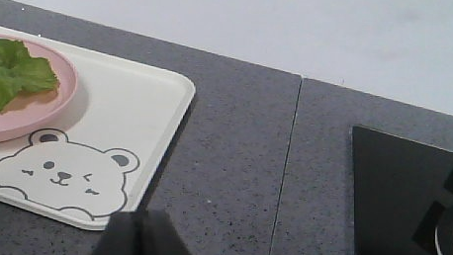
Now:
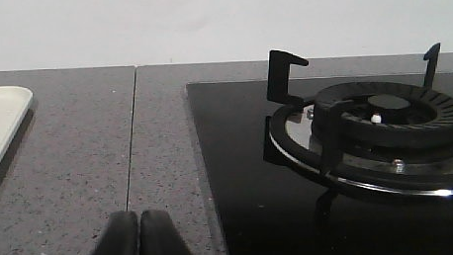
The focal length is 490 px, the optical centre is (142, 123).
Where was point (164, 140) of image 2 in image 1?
[316, 195]
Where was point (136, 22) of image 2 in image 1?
[320, 34]
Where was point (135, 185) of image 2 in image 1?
[279, 246]
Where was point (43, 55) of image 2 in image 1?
[212, 39]
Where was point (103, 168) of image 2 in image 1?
[249, 210]
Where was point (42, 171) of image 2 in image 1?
[191, 192]
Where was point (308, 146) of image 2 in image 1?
out of view
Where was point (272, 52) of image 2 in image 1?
out of view
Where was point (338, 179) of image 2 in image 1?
out of view
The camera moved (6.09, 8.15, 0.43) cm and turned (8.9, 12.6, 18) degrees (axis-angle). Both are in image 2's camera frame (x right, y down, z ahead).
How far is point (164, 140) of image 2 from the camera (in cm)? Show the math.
In image 1: (316, 195)
Lens distortion: small
Corrected for the turn = (316, 195) rotated by (-8.9, -12.6, -18) degrees = (231, 228)
Disparity in y = 228 - 140 = 88 px
Pixels from centre = 228 - 123 = 105 px
Depth = (focal length · move down - pixels from centre · move ahead) / disparity = (490 · 8.15 - 105 · 0.43) / 88 = (3993.5 - 45.15) / 88 = 3948.35 / 88 = 44.9 cm
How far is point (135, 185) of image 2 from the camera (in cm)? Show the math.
In image 1: (279, 246)
Lens distortion: small
Corrected for the turn = (279, 246) rotated by (-8.9, -12.6, -18) degrees = (216, 289)
Disparity in y = 289 - 185 = 104 px
Pixels from centre = 289 - 123 = 166 px
Depth = (focal length · move down - pixels from centre · move ahead) / disparity = (490 · 8.15 - 166 · 0.43) / 104 = (3993.5 - 71.38) / 104 = 3922.12 / 104 = 37.7 cm
